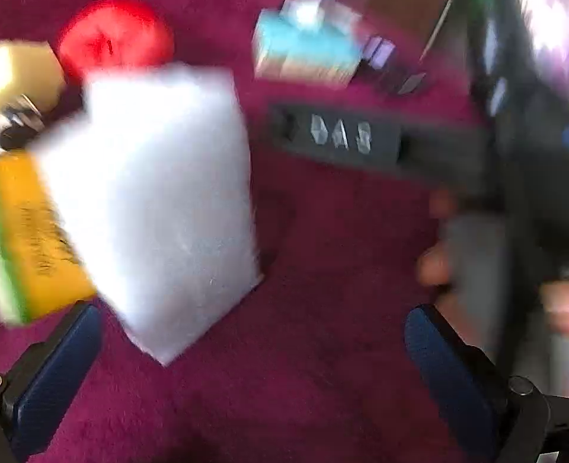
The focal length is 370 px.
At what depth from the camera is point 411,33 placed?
46.2 centimetres

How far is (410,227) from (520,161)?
131mm

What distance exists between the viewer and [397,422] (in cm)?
14.1

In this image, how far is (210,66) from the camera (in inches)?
9.39

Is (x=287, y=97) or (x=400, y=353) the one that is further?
(x=287, y=97)

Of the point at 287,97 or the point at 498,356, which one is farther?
the point at 287,97

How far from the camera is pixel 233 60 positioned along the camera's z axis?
24.9 cm

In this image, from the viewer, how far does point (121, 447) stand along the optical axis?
10.8 centimetres

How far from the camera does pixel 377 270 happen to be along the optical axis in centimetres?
18.2

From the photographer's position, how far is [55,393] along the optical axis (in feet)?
0.240

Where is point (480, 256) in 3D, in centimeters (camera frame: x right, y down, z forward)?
(5.3, 0.7, 8.7)

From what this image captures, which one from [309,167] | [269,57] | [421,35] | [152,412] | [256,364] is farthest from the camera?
[421,35]

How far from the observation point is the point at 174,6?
0.919ft

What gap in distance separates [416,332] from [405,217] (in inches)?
4.44

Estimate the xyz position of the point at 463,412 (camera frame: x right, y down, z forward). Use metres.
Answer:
(0.044, 0.044, 0.073)

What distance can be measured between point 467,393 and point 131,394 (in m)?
0.115

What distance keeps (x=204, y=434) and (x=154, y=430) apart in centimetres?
1.9

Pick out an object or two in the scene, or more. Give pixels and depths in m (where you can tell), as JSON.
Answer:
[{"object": "red ball", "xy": [114, 37], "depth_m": 0.170}, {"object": "yellow-and-green sponge", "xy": [28, 235], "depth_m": 0.086}, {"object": "pale yellow sponge", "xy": [4, 87], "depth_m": 0.121}, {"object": "large white foam block", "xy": [164, 206]}]
